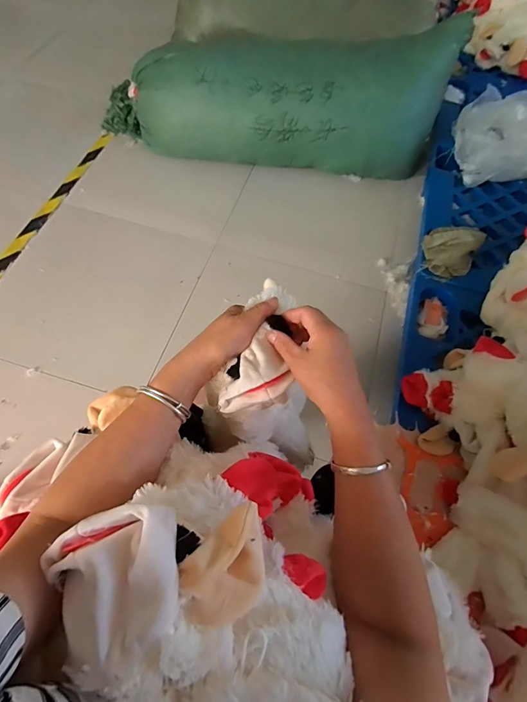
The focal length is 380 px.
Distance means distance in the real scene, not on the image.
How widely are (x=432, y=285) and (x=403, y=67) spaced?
744 millimetres

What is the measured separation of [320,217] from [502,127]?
68.5cm

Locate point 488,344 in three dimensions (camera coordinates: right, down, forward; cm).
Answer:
(50.5, -1.4, 84.9)

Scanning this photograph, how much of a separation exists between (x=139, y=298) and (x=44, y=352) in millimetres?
307

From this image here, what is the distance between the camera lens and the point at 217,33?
159.7 cm

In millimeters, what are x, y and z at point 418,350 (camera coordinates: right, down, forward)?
(409, -1, 994)

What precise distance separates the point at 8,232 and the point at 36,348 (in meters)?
0.641

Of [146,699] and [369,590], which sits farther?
[369,590]

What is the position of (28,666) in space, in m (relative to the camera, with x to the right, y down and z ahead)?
(-0.188, 0.253, 0.302)

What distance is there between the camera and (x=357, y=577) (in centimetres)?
36.0

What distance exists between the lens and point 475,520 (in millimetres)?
741

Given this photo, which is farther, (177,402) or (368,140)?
(368,140)

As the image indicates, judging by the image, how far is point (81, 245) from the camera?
4.037 ft

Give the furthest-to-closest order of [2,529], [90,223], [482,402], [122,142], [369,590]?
[122,142] → [90,223] → [482,402] → [2,529] → [369,590]

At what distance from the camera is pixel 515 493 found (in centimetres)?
75.5

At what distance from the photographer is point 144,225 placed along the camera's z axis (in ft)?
4.204

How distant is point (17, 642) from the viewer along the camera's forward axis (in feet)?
0.845

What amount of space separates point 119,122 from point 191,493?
1583mm

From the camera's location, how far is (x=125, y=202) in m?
1.314

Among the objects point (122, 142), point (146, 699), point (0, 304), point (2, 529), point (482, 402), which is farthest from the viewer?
point (122, 142)

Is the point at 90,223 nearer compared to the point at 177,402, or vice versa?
the point at 177,402

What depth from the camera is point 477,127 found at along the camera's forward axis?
134.2 cm

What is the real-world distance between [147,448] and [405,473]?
60.8cm
